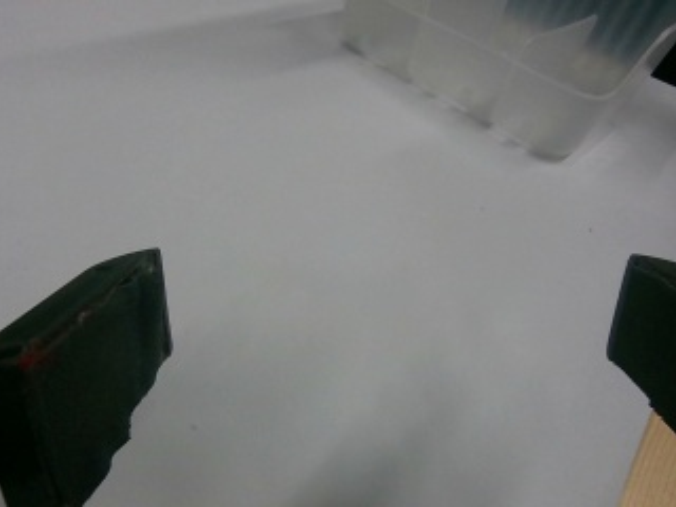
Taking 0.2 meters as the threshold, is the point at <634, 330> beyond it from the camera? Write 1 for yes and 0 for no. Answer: 0
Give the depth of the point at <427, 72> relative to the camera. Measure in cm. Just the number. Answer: 33.6
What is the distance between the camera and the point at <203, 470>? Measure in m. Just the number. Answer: 0.147
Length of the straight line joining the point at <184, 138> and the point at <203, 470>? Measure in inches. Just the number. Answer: 7.3
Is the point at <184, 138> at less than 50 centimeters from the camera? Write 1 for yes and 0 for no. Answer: 1
